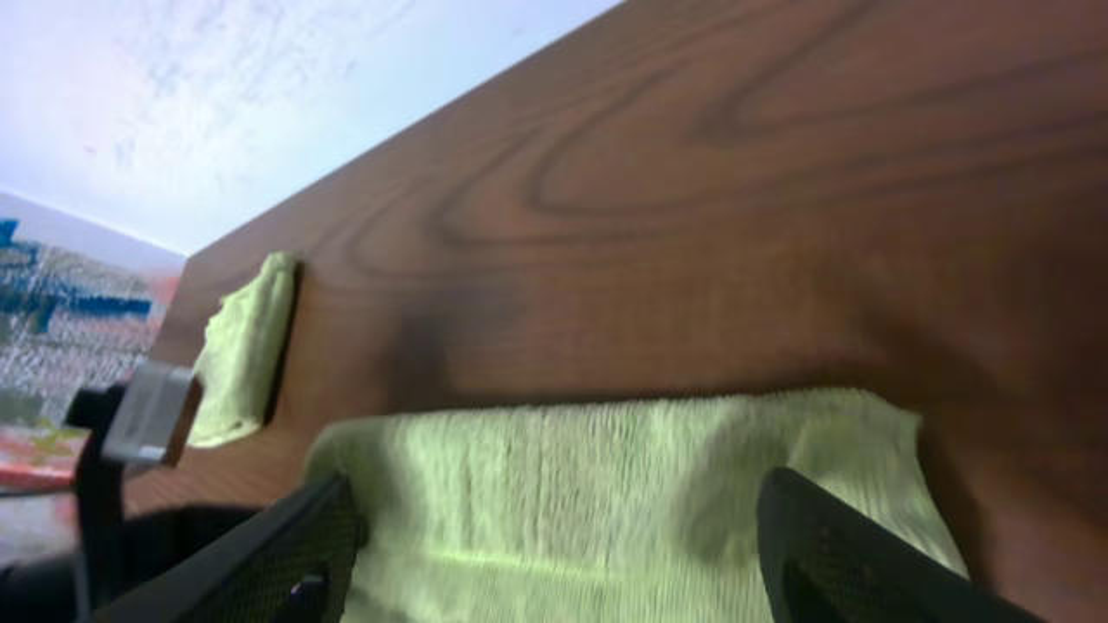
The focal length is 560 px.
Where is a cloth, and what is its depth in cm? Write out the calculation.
Pixel: (244, 334)
Endpoints: (215, 446), (260, 270)
Apparent span = sqrt((260 - 215)^2 + (446 - 270)^2) = 182 px
Physical span: about 15.7 cm
Depth = focal length * physical span / apparent span = 560 * 15.7 / 182 = 48.3 cm
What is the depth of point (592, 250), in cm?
25.5
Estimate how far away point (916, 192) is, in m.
0.166
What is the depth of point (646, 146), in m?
0.253
